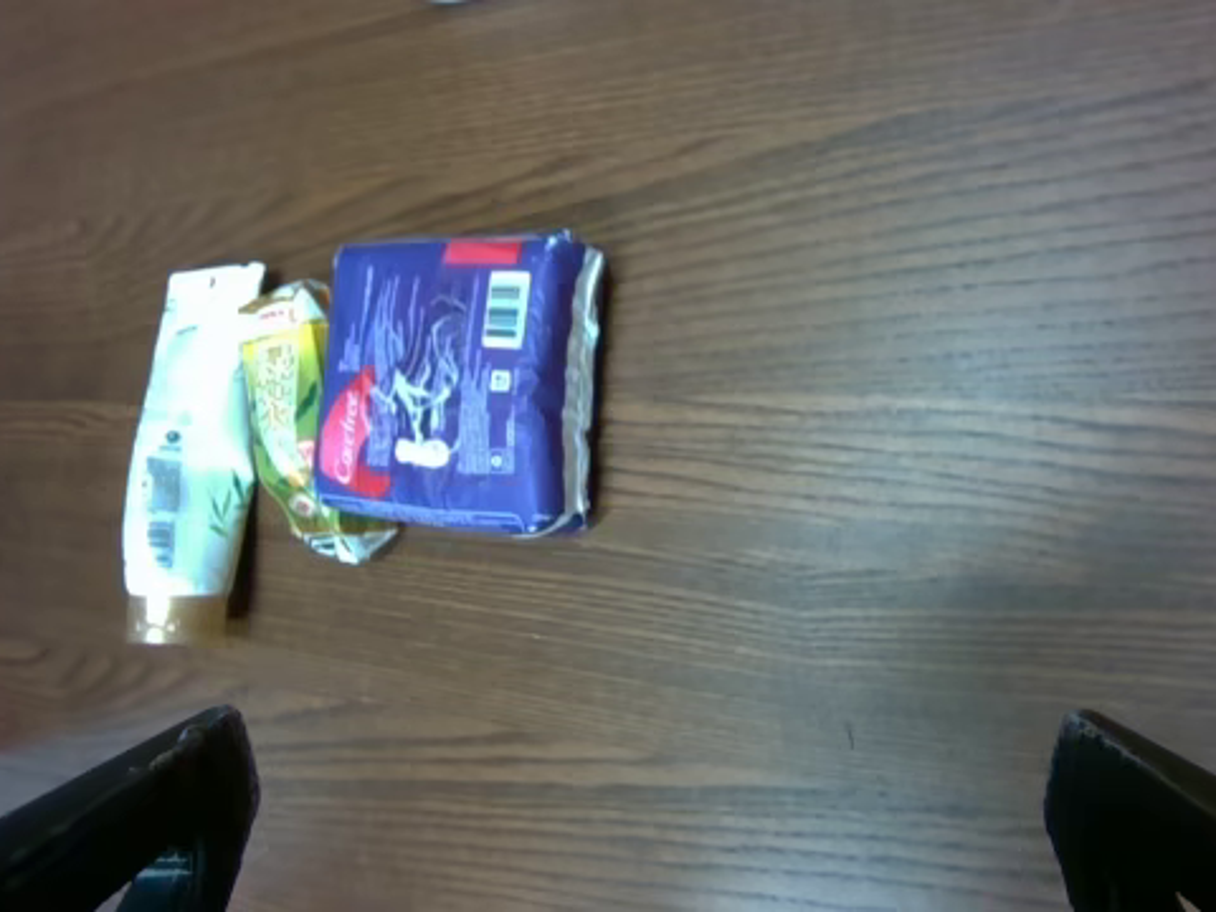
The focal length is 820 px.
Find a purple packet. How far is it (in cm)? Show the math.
Pixel: (454, 452)
Opposite edges: (449, 526), (467, 240)
Size in pixels = √((467 - 449)² + (526 - 240)²) = 287 px
Actual size ≈ 12.5 cm
Depth = focal length × actual size / size in pixels = 820 × 12.5 / 287 = 35.7 cm
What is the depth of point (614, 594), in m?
0.387
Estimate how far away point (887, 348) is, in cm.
34.6
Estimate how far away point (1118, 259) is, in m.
0.316
